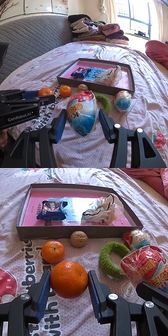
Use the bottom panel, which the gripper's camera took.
Side to side, the width of the walnut at column 79, row 238 is about 0.04 m.
In reality, the smaller orange at column 53, row 251 is 0.04 m wide.
The depth at the smaller orange at column 53, row 251 is 0.20 m.
The distance separating the walnut at column 79, row 238 and the smaller orange at column 53, row 251 is roughly 0.06 m.
The camera sees the dark blue snack packet at column 53, row 210 at a depth of 0.28 m.
The actual distance between the dark blue snack packet at column 53, row 210 and the shallow grey tray at column 64, row 231 is close to 0.07 m.
